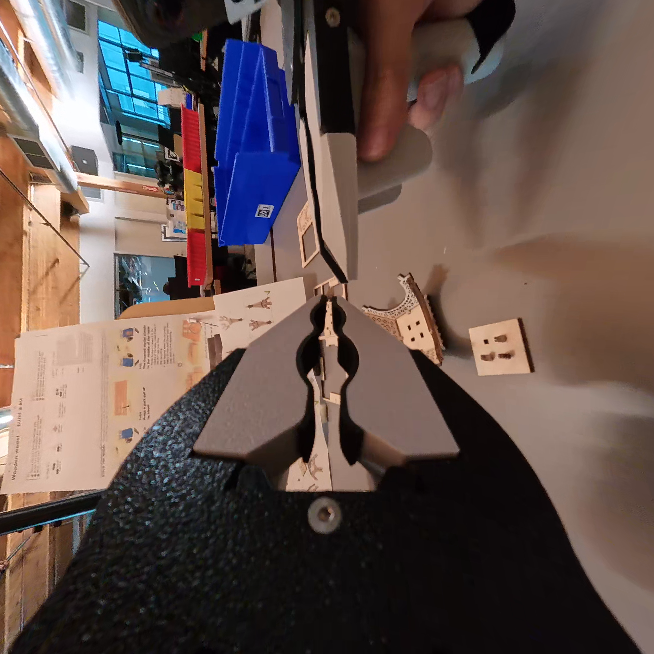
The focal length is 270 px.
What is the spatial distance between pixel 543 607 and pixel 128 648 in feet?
0.192

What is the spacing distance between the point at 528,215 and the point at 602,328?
72mm

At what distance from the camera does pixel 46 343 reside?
52.5 centimetres

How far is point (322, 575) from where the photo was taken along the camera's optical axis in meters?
0.043

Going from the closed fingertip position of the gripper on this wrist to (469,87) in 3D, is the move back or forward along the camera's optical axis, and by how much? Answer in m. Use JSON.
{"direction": "forward", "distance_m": 0.034}

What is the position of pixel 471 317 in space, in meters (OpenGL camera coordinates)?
(0.100, 0.006, -0.190)

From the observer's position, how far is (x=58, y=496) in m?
4.450

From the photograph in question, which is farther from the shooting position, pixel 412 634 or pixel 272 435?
pixel 272 435

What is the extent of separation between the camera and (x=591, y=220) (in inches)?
5.22

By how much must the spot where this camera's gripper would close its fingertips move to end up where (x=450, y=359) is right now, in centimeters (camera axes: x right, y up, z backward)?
(9.3, -3.9, -5.5)

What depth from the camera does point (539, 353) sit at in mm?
155

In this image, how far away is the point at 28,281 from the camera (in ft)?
16.361

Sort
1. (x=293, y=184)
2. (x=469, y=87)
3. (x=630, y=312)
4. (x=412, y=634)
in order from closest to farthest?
(x=412, y=634) → (x=630, y=312) → (x=469, y=87) → (x=293, y=184)

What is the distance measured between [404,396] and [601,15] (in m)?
0.201

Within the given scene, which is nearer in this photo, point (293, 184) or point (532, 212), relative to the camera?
point (532, 212)

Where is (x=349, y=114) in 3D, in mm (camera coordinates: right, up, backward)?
(9, 89, -115)

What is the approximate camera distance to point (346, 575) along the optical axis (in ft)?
0.141

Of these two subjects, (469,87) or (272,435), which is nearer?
(272,435)

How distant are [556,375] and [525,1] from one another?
0.689 feet

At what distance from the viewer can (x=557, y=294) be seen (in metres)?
0.146

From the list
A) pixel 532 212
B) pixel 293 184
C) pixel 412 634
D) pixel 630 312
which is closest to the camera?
pixel 412 634

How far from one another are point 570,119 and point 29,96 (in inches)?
247.58

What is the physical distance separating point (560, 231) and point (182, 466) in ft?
0.633

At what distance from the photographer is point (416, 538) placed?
1.85 inches

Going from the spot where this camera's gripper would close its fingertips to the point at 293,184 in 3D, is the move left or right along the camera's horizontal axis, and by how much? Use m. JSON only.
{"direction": "left", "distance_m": 0.059}

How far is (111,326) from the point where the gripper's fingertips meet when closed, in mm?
535

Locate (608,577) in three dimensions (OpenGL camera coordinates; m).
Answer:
(0.135, -0.121, -0.132)
